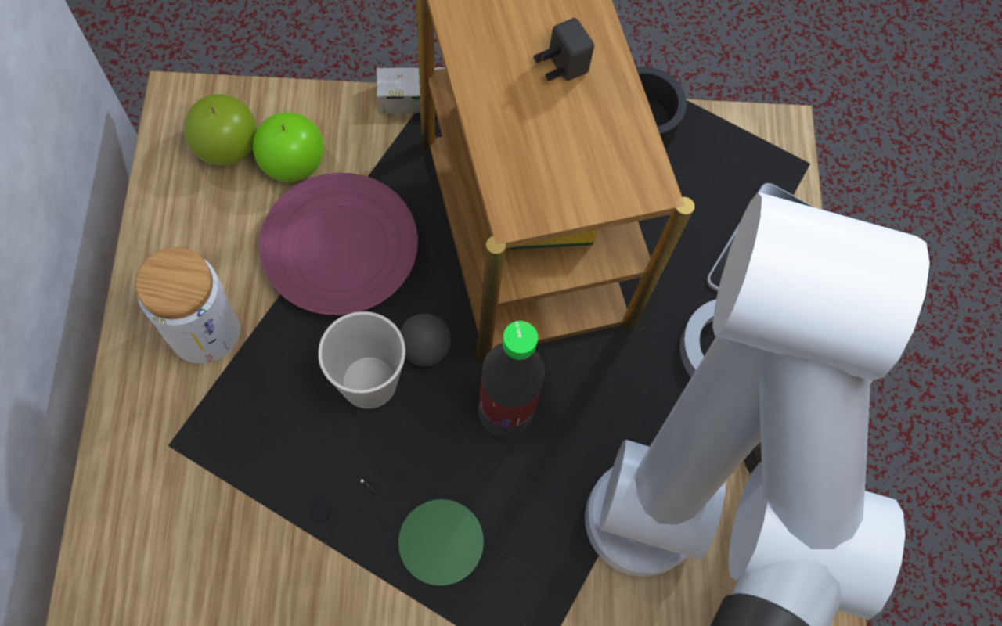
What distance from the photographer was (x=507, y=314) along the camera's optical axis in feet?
3.644

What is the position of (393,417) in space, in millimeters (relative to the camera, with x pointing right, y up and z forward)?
(-116, -113, 1072)

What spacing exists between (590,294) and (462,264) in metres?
0.150

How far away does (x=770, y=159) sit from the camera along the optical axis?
121.7cm

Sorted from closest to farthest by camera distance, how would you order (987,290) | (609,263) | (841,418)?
(841,418), (609,263), (987,290)

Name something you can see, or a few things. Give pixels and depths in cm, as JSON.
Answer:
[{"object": "ball", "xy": [425, 339], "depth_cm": 104.8}, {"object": "cup", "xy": [362, 357], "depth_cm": 109.0}]

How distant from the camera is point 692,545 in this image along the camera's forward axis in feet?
2.963

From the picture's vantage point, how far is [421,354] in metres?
1.053

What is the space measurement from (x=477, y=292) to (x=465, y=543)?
27.8 cm

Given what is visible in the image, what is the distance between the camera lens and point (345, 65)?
205.9 centimetres

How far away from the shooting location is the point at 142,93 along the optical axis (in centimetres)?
200.9

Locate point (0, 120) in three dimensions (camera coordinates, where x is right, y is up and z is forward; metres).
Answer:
(-0.491, 0.189, 0.975)

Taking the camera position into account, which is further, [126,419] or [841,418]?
[126,419]

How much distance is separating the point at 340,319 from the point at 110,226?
46.4cm

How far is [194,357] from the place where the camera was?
1.060m

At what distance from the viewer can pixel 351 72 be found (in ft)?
6.737

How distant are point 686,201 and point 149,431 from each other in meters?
0.609

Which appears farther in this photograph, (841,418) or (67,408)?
(67,408)
